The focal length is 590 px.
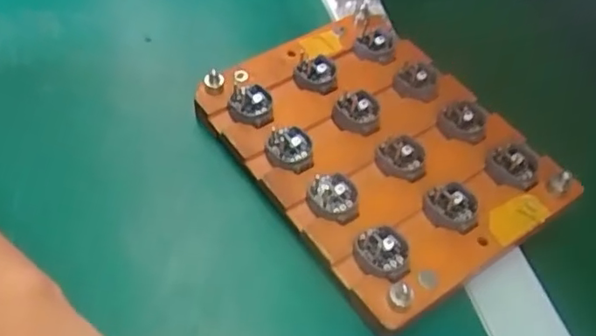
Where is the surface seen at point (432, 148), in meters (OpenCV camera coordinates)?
(0.078, -0.011, 0.347)

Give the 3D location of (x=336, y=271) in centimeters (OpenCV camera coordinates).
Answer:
(1.9, 5.2, 29.8)

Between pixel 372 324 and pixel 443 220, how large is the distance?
2.67 inches

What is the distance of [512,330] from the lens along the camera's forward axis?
310 millimetres

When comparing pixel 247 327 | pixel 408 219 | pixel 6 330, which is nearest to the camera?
pixel 6 330

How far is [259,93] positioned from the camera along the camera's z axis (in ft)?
1.17

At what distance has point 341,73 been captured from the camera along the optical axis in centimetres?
37.9

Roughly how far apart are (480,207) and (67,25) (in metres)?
0.29

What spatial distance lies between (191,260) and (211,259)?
0.01 metres

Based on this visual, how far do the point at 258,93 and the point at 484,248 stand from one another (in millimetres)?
156

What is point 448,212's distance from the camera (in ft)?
1.03

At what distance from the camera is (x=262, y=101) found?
35.4 centimetres

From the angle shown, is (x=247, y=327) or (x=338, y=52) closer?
(x=247, y=327)

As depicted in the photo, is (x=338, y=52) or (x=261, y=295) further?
(x=338, y=52)

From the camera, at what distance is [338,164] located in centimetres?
34.0

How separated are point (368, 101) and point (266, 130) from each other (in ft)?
0.21

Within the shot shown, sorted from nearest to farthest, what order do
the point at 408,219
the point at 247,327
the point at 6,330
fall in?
the point at 6,330
the point at 247,327
the point at 408,219

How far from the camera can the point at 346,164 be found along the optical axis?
0.34 m

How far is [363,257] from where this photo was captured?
298 mm

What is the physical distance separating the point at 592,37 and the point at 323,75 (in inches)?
12.70

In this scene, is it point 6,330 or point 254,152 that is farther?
point 254,152

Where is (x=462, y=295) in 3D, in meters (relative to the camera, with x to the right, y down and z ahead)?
(0.084, 0.065, 0.307)

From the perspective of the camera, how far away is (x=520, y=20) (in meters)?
0.54
